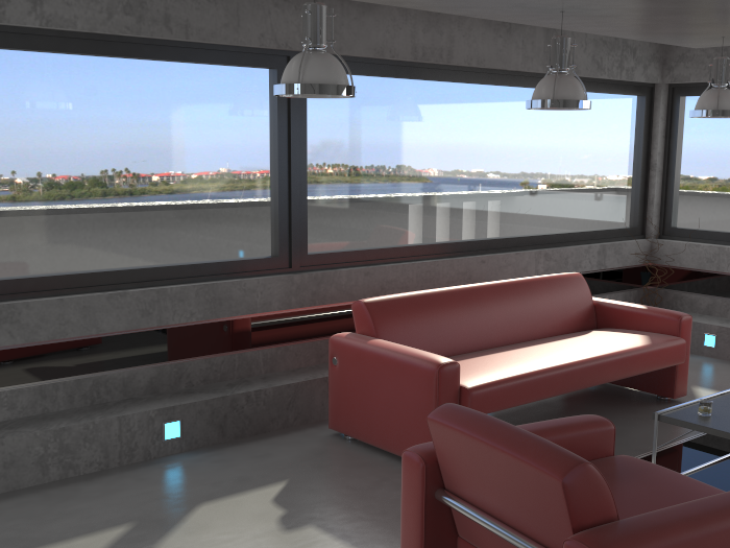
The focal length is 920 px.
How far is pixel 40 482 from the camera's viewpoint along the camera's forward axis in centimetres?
510

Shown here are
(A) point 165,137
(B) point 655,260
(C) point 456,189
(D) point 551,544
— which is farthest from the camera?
(B) point 655,260

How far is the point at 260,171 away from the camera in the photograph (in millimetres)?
6319

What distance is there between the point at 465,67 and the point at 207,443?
3.56 meters

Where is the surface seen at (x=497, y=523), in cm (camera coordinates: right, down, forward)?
(48, 90, 328)

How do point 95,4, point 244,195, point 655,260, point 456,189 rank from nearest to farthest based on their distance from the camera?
point 95,4 → point 244,195 → point 456,189 → point 655,260

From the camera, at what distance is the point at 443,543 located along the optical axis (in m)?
3.67

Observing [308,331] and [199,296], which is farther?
[308,331]

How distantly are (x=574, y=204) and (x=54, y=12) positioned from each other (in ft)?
16.2

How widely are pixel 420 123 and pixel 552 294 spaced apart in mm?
1657

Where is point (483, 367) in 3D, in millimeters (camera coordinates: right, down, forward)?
(727, 577, 5635)

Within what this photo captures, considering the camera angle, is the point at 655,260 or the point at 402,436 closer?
the point at 402,436

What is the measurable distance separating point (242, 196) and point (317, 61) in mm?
2081

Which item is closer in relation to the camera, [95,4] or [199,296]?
[95,4]

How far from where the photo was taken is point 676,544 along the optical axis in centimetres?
287

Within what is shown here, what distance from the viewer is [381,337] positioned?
5.83 metres

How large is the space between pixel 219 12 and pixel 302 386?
243cm

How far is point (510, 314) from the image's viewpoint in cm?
658

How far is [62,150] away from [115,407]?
1.53 meters

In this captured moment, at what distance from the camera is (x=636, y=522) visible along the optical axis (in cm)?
292

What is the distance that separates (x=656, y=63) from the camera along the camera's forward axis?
8.77m

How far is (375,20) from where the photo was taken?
21.7 feet

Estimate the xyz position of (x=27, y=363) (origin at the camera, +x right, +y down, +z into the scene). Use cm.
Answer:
(-191, 51, 531)
